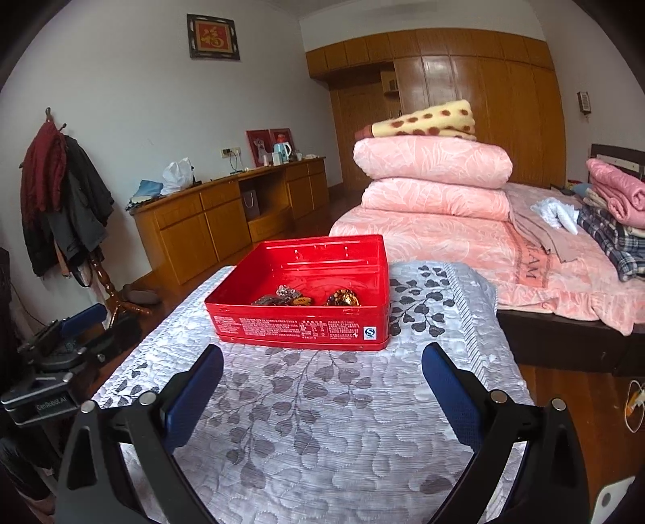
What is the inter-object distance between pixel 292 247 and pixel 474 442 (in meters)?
0.463

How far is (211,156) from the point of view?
199.1 centimetres

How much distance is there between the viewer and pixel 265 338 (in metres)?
0.312

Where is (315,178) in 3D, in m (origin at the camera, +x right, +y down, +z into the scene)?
(-0.080, -1.122, 2.735)

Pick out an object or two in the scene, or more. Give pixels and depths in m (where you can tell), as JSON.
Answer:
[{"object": "box", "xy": [306, 329], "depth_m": 0.290}, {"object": "coat stand", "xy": [106, 285]}]

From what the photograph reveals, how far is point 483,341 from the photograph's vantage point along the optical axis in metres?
0.260

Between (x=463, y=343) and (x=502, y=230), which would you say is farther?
(x=502, y=230)

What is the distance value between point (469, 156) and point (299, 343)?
0.863 meters

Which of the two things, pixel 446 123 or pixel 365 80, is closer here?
pixel 446 123

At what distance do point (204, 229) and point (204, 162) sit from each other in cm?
83.0

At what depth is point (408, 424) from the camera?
7.59 inches

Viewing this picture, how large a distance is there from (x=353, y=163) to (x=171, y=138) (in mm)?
3021

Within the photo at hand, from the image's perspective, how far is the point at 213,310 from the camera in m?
0.309

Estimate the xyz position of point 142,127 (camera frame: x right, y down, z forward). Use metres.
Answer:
(-1.449, -1.184, 1.334)

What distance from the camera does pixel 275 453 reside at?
185 millimetres

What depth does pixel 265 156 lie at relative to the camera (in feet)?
7.124

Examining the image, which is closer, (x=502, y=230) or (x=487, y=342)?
(x=487, y=342)

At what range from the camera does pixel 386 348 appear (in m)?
0.290
